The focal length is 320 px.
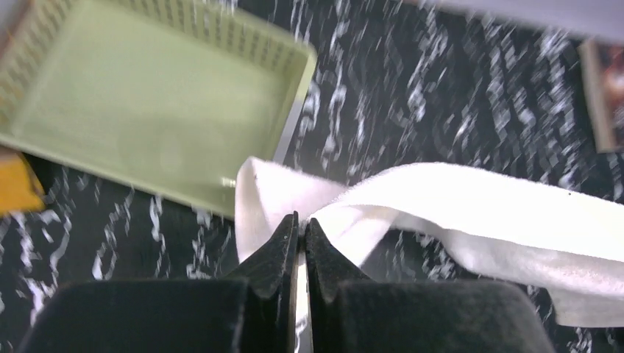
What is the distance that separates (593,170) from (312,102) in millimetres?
542

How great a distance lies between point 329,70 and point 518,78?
353mm

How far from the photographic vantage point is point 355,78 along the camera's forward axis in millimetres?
466

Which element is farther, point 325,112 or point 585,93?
point 585,93

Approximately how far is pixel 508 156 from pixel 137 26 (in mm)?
582

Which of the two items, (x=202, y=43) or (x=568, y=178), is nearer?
(x=202, y=43)

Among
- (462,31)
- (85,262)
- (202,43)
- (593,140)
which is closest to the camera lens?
(85,262)

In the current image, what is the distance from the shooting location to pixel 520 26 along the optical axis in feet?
1.86

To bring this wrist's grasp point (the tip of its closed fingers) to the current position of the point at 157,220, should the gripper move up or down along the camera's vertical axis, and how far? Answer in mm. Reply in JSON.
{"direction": "down", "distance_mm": 30}

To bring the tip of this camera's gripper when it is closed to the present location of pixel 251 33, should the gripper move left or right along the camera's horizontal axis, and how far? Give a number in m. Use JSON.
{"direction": "left", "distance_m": 0.060}

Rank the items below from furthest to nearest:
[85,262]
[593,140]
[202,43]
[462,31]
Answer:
[593,140]
[462,31]
[202,43]
[85,262]

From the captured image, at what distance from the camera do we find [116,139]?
0.37 m

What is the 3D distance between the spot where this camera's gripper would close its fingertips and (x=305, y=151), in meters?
0.29

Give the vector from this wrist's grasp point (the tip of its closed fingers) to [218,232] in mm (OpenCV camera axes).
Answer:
(-106, 47, 241)

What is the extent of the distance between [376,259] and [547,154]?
1.237ft

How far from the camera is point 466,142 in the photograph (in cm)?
50.6

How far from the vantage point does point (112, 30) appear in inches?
15.03

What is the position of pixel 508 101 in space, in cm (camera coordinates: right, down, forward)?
(34.6, -13.5, 53.9)

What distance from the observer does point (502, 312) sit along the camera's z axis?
3.2 centimetres

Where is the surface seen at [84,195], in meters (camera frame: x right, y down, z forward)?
(-0.251, 0.018, 0.356)

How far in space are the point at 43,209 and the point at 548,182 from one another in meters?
0.73

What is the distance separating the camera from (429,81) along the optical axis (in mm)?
500

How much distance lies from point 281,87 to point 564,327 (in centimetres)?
59.3

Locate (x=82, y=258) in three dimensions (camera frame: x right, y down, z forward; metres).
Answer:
(-0.249, 0.088, 0.349)

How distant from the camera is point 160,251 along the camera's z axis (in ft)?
1.22

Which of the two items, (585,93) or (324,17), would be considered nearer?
(324,17)

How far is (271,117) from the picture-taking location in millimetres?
423
